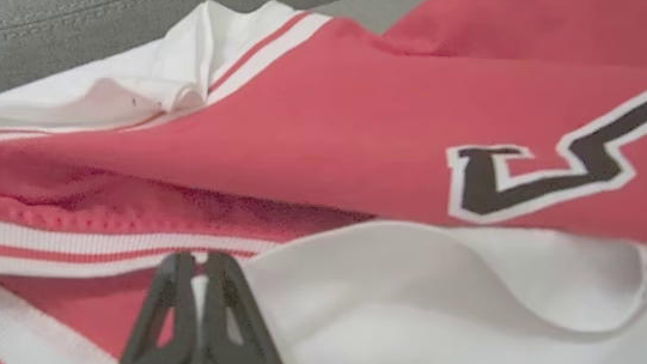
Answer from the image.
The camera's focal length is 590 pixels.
is the spot at pixel (199, 279) more distant from the lens than the garment located at (510, 129)
no
is the spot at pixel (406, 93) more distant from the lens than the spot at pixel (574, 297)
yes
is the spot at pixel (26, 122) more distant from the lens than the spot at pixel (408, 261)
yes
